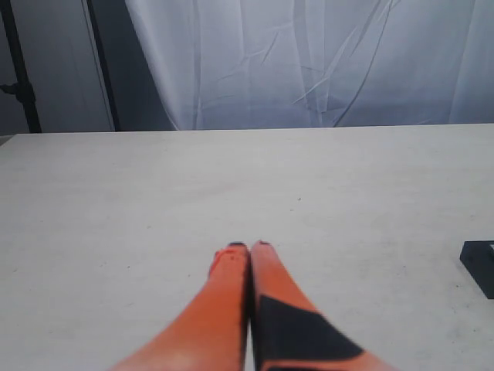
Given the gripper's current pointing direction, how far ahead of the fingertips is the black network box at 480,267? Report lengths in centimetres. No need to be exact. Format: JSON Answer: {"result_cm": 21}
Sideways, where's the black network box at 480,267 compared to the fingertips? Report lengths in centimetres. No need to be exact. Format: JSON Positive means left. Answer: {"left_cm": -22}
